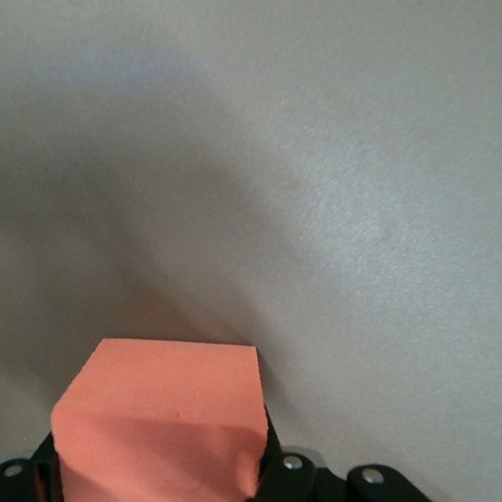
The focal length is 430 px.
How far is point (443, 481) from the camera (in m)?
0.171
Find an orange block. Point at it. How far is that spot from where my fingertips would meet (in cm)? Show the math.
Where the fingertips would meet: pixel (166, 420), depth ≈ 16.4 cm
Orange block: pixel (159, 423), depth ≈ 11.6 cm
Ahead = object depth − fingertip depth = 11.6 − 16.4 = -4.8 cm
Right of the fingertips ≈ 0.1 cm
Down from the fingertips ≈ -1.7 cm
Total distance = √(ahead² + right² + down²) = √((-4.8)² + 0.1² + (-1.7)²) = 5.1 cm
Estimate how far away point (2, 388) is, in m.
0.184
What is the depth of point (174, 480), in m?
0.118
